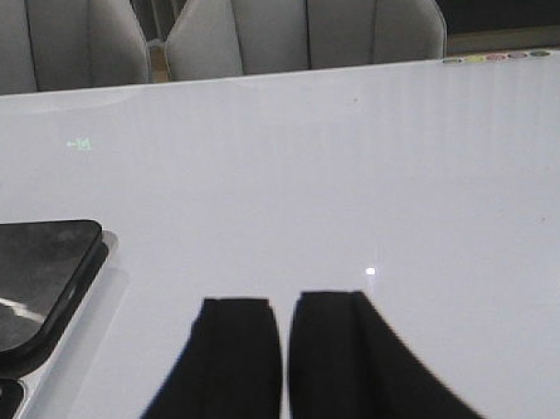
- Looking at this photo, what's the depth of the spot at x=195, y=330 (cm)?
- 10.3 centimetres.
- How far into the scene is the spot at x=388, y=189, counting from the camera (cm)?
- 53.8 centimetres.
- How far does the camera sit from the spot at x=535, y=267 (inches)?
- 16.7 inches.
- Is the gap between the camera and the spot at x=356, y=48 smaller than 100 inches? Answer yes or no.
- Yes.
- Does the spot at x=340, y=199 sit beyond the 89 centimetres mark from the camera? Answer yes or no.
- No.
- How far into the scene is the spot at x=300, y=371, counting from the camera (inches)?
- 3.6 inches.
